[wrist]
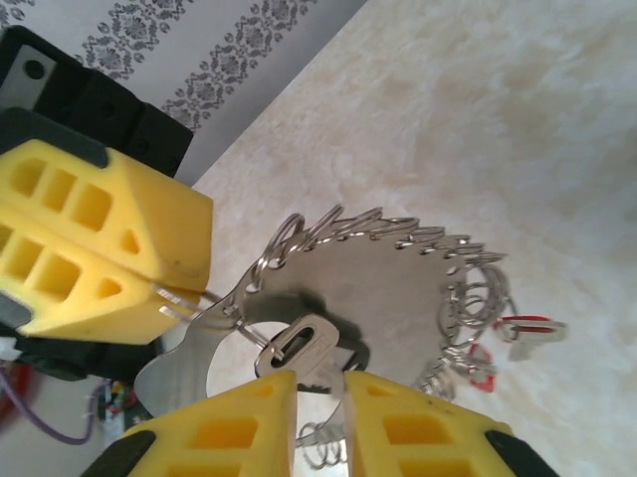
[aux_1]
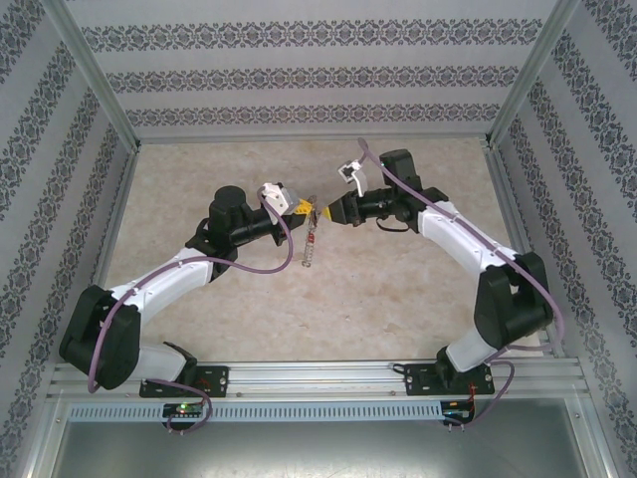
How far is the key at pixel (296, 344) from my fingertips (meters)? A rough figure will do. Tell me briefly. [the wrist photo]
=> It's 0.03 metres.
